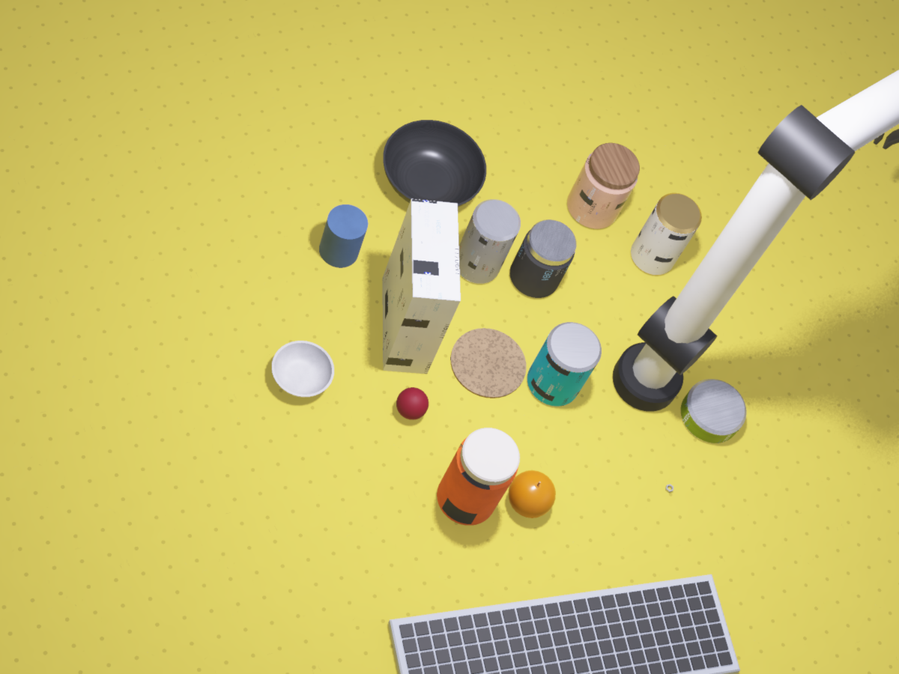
the can at (563, 364) range from camera (meters): 2.15
real distance the jar at (603, 186) to the can at (563, 364) (meters): 0.30
the spot at pixel (745, 308) distance to camera (meters): 2.39
the cylinder at (343, 236) z-depth (meters): 2.21
distance camera to the jar at (603, 186) (meters): 2.31
lens-to-spot at pixel (449, 159) distance (meters): 2.39
the spot at pixel (626, 394) depth estimate (meters): 2.25
